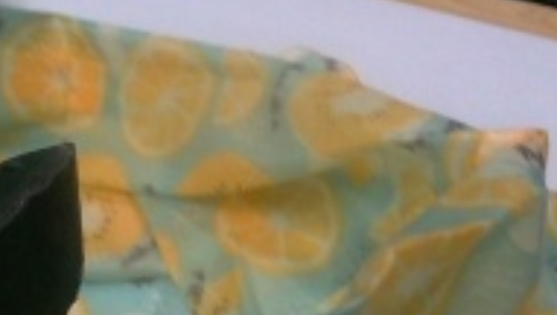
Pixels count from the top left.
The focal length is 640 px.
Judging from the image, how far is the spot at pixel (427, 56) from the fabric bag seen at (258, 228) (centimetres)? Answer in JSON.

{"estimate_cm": 18.0}

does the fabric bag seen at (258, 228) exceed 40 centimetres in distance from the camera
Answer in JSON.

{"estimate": false}

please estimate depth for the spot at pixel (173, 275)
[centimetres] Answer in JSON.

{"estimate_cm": 22.9}

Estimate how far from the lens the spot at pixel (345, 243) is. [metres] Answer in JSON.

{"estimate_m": 0.223}

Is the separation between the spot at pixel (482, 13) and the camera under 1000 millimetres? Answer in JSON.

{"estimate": true}

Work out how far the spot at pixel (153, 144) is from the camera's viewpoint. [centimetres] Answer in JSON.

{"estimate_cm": 25.4}

